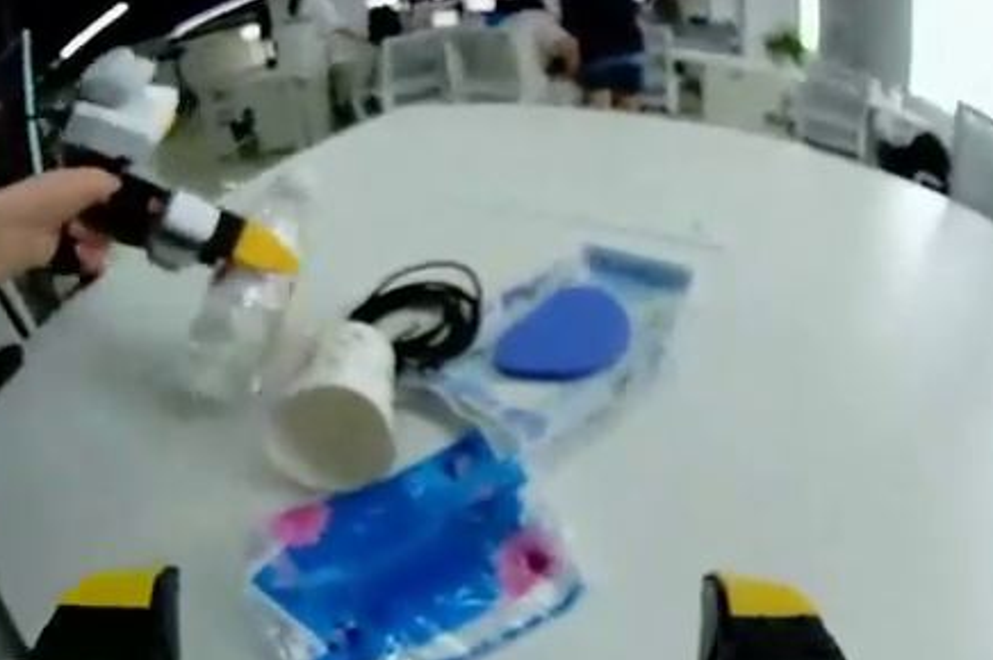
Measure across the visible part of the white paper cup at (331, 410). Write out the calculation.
Actual size ~ 9.0 cm
Edge pixels: (331, 326), (331, 488)
Size in pixels = 488 - 326 = 162 px
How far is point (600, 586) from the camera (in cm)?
19.5
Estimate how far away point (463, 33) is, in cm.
240.3
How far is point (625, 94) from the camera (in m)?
2.22
